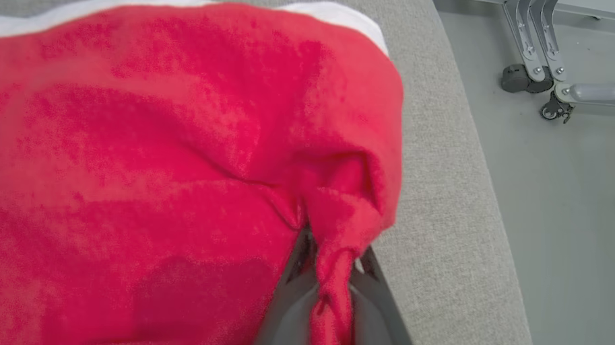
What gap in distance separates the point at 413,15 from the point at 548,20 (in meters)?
0.728

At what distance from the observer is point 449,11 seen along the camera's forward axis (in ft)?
2.502

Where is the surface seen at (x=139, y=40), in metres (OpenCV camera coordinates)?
(-0.067, -0.053, 0.141)

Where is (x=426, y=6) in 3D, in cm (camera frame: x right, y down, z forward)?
(8.7, -12.1, 24.8)

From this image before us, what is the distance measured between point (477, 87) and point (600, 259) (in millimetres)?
428

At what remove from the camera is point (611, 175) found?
0.690 meters

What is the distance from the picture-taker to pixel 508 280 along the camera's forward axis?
7.12 inches

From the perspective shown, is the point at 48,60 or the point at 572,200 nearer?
the point at 48,60

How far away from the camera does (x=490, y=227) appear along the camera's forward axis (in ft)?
0.623

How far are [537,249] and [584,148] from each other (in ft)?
0.954

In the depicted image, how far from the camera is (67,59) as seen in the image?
14.3 cm

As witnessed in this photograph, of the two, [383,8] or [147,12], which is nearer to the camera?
[147,12]

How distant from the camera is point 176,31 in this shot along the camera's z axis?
0.139 m

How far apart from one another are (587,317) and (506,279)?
1.948ft

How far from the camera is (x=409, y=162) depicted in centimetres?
18.9

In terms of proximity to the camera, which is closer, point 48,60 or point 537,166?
point 48,60

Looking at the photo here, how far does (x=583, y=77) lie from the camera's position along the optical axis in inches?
29.89

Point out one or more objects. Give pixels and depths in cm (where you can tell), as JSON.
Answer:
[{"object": "folded red garment", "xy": [97, 167]}, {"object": "grey padded table", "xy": [452, 201], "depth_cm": 18.8}]
